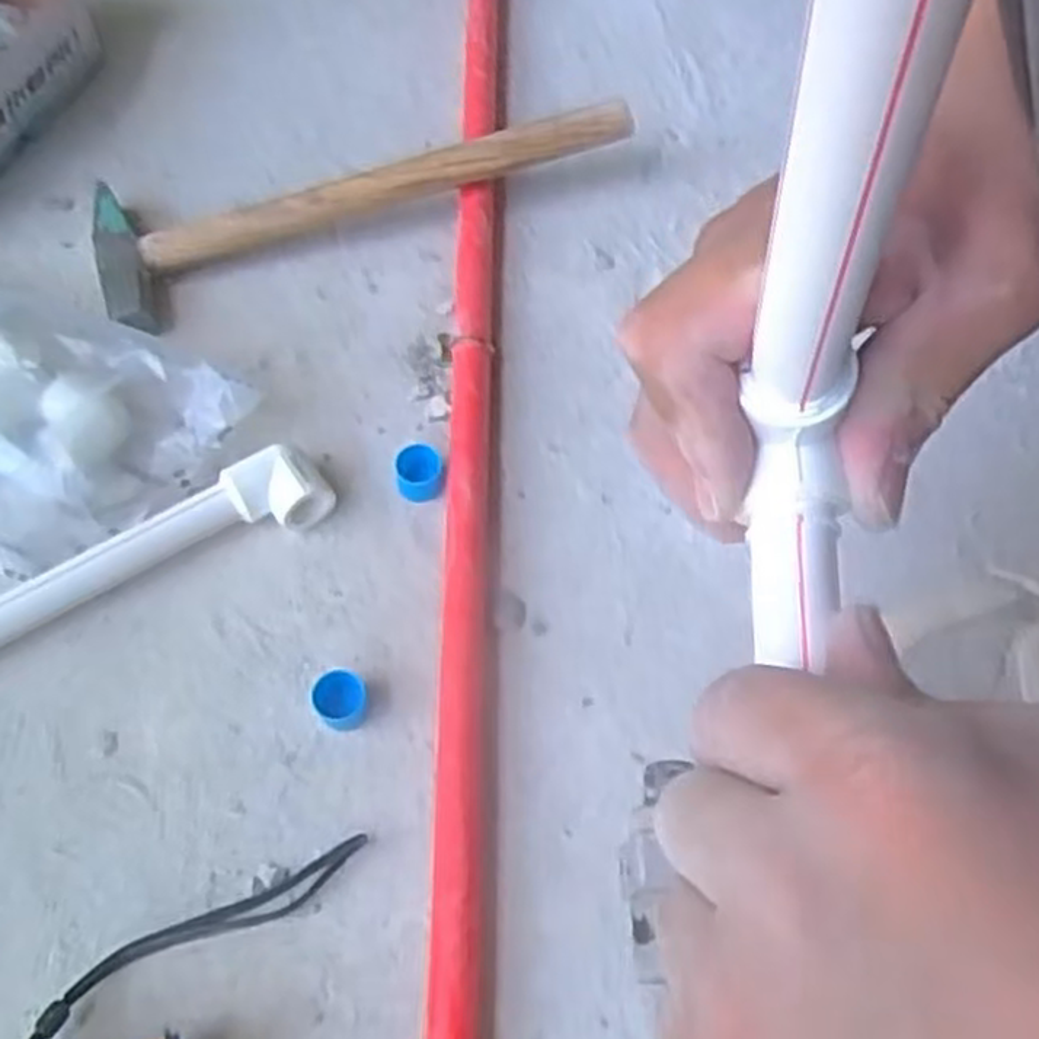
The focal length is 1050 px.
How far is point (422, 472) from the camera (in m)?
0.52
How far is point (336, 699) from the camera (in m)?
0.46
